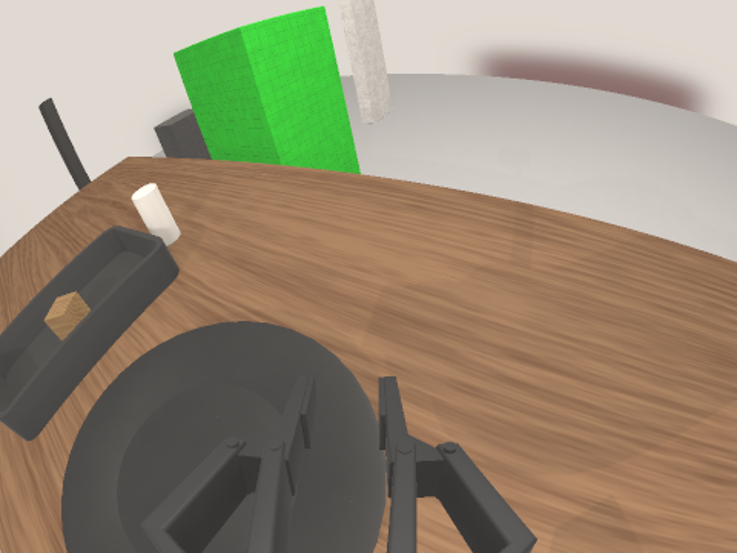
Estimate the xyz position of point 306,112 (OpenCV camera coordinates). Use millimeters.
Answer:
(-284, -745, 1568)

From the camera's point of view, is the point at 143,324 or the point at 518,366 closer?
the point at 518,366

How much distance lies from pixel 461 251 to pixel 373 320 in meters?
0.102

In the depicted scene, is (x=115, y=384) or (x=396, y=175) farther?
(x=396, y=175)

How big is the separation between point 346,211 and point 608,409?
12.29 inches

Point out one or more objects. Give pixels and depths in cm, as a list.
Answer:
- tray (88, 335): 27.9 cm
- cube (66, 314): 29.8 cm
- plate (209, 407): 23.4 cm
- cylinder (155, 214): 39.2 cm

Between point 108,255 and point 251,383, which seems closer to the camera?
point 251,383

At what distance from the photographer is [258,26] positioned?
1196mm

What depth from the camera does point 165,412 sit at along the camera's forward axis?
0.235 metres

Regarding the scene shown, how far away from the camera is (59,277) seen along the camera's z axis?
14.06 inches

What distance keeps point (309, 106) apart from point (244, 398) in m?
1.599

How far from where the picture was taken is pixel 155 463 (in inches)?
8.04

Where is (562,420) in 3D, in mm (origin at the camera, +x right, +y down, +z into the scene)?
(115, 85, 189)

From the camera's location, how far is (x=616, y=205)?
1669mm

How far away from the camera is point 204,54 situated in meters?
1.321

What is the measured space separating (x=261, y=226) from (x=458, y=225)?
21.6 centimetres

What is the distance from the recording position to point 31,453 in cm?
21.5

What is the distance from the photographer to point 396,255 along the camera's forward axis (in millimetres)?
326
